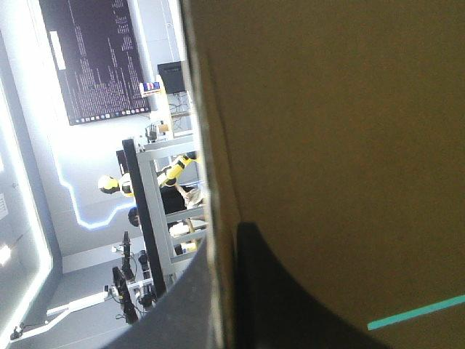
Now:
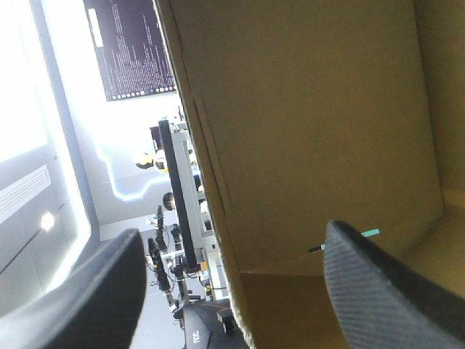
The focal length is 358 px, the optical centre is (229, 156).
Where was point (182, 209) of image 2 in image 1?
[149, 233]
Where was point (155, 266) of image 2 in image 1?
[120, 297]
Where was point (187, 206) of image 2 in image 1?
[154, 229]
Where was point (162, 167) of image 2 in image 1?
[128, 191]
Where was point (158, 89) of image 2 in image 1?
[124, 112]
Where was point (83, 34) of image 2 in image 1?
[45, 57]
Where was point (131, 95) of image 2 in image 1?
[96, 118]
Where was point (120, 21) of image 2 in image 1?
[84, 43]
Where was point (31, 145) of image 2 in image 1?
out of view
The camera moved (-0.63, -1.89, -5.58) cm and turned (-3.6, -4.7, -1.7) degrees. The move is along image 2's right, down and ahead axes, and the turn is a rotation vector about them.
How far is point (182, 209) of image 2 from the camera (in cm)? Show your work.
Match in image 1: (149, 233)
Lens distortion: small
Without the rotation = (149, 233) rotated by (3.6, 4.7, 1.7) degrees = (178, 207)
Parallax in x = 178 - 182 = -4 px, too small to triangulate
Depth ≈ 176.7 cm
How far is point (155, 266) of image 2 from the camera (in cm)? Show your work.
Match in image 1: (120, 297)
Lens distortion: small
Without the rotation = (120, 297) rotated by (3.6, 4.7, 1.7) degrees = (150, 266)
Parallax in x = 150 - 155 = -5 px, too small to triangulate
Depth ≈ 185.1 cm
